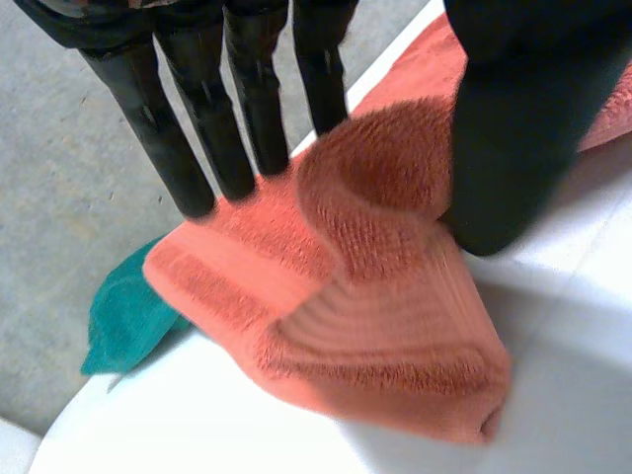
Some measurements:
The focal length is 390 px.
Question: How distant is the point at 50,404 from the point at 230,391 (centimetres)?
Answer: About 48.0 centimetres apart.

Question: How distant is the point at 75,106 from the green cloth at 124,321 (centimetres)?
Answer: About 34.4 centimetres apart.

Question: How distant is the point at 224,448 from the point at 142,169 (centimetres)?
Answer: About 47.2 centimetres apart.

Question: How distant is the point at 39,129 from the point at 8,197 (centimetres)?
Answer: About 9.9 centimetres apart.

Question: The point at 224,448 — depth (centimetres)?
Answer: I'd estimate 19.9 centimetres.

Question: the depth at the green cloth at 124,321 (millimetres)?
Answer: About 355 millimetres.

